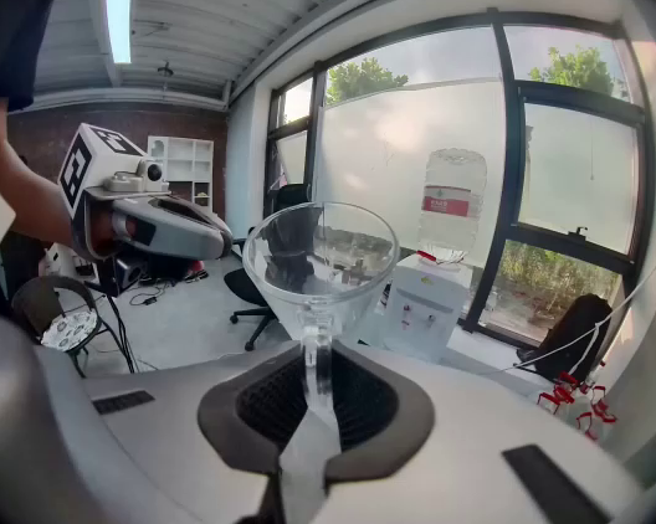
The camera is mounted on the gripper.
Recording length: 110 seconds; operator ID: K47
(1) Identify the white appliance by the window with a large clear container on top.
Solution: It is a water dispenser with a large water bottle on top.
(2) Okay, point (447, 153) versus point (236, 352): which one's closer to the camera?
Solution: Point (447, 153).
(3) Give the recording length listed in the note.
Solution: 110 seconds
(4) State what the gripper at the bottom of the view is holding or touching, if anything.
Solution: It appears to be holding a clear funnel-shaped object by its narrow stem.
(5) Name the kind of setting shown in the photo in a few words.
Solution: An indoor room with large windows
